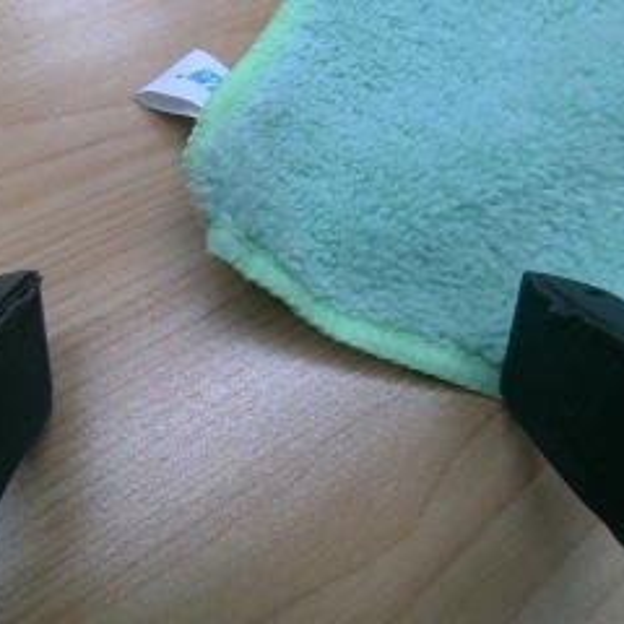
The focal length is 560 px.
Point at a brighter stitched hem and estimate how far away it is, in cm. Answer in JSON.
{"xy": [422, 354], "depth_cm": 10.2}
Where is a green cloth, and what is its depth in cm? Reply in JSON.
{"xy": [443, 146], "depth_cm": 10.7}
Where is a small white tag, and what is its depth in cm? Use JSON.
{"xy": [178, 94], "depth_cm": 12.3}
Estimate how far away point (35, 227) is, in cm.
11.4
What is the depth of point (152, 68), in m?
0.13
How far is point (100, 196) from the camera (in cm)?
11.8
